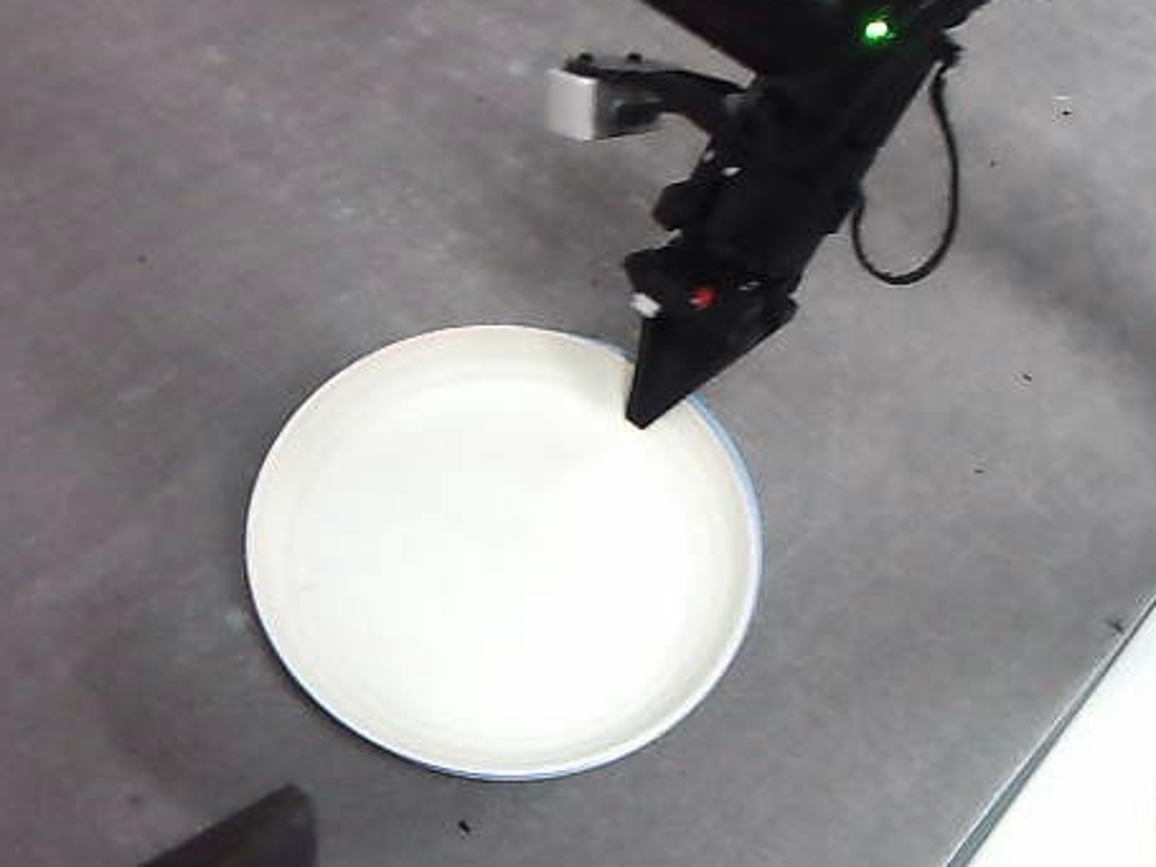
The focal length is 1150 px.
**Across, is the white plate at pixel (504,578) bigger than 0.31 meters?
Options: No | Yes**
No

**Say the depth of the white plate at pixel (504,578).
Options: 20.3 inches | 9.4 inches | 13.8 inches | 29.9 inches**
20.3 inches

